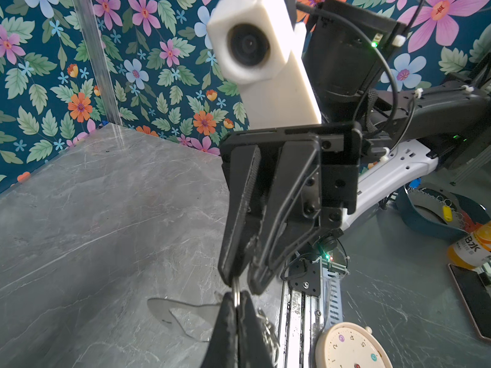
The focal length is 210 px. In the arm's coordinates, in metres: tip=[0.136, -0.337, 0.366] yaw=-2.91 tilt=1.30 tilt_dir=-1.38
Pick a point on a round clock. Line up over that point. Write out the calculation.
Round clock: at (347, 346)
Where the gripper would land: below the image
Error right in the image ~ 0.247 m
Error up in the image ~ 0.055 m
Image right, in the arm's axes = (cos(yaw), sin(yaw)) = (cos(-2.91), sin(-2.91)) = (-0.973, -0.230)
Image up, in the arm's axes = (-sin(yaw), cos(yaw)) = (0.230, -0.973)
Move = error right * image right + error up * image up = 0.247 * (-0.973, -0.230) + 0.055 * (0.230, -0.973) = (-0.228, -0.110) m
Target = tip + move = (0.136, -0.337) + (-0.228, -0.110) = (-0.092, -0.447) m
Length of the move = sqrt((-0.228)**2 + (-0.110)**2) = 0.253 m
Already lined up (within 0.02 m)? 0.253 >= 0.02, so no
